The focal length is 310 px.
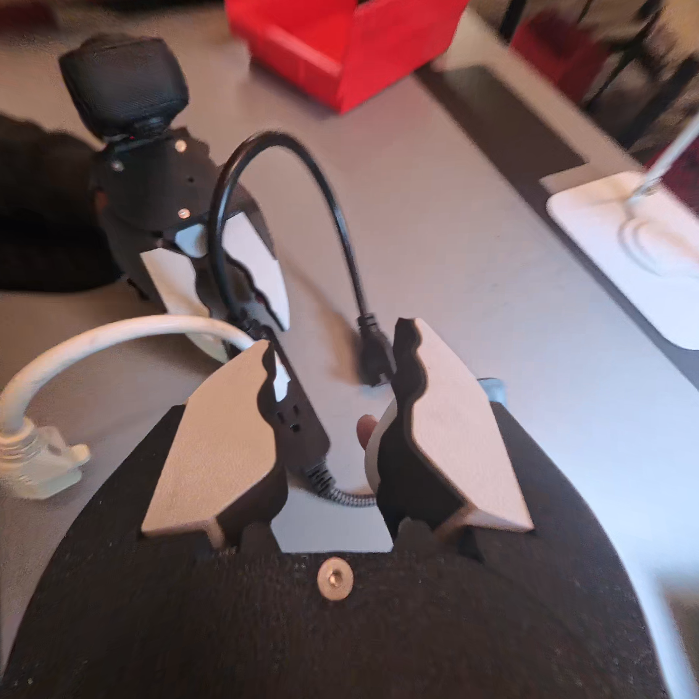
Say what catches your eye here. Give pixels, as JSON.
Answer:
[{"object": "red bin", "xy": [346, 44]}]

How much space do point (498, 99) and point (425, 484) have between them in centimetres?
60.1

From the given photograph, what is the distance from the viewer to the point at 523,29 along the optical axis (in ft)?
5.237

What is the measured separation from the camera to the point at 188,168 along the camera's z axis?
205 millimetres

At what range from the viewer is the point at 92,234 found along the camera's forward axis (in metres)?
0.286

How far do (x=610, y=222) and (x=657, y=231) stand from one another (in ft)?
0.158

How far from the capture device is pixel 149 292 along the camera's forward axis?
204mm

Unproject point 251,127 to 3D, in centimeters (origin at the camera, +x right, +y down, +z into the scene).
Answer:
(-12.7, -28.4, 39.8)

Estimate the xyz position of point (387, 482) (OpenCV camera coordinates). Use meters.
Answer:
(0.019, 0.068, 0.155)

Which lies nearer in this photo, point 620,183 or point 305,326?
point 305,326

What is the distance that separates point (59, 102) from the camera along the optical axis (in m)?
0.388

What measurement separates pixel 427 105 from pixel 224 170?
422 mm

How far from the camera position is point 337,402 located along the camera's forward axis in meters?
0.260

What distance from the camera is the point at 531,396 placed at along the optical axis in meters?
0.278

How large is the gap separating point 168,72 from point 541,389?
12.98 inches

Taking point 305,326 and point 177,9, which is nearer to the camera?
point 305,326

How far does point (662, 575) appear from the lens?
0.226m
